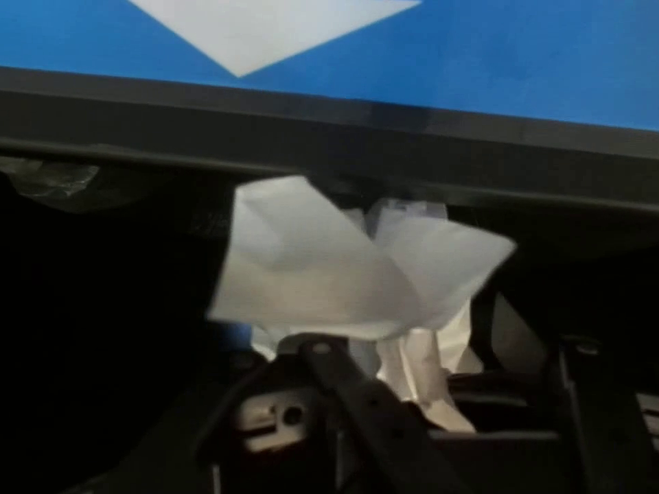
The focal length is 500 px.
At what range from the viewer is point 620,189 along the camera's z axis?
0.14 metres

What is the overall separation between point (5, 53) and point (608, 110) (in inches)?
7.06

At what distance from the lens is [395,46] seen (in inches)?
5.76

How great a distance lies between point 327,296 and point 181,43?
0.291ft

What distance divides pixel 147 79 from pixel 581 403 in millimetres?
142

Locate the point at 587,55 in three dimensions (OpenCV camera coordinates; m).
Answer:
(0.073, -0.054, 0.142)

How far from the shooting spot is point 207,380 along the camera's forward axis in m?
0.11

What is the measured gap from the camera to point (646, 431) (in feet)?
0.29

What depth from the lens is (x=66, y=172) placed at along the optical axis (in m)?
0.33

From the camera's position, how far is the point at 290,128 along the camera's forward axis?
0.15 metres

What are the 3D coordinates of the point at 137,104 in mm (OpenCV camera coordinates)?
(-58, -43, 151)

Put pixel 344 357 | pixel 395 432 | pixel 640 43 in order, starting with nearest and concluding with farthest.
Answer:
pixel 395 432 < pixel 344 357 < pixel 640 43

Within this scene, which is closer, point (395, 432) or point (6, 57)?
point (395, 432)

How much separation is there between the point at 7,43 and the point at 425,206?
0.14 meters

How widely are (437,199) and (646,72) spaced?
0.07 metres

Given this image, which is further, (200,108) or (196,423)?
(200,108)

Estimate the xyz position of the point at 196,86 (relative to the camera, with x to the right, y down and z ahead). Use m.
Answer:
(-0.040, -0.048, 0.150)

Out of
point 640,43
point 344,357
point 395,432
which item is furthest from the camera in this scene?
point 640,43

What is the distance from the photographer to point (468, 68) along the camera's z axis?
144 mm

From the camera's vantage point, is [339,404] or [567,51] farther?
[567,51]

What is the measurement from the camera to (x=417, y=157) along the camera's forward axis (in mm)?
143

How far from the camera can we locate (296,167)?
14.6 cm

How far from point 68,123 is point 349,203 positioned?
0.09m
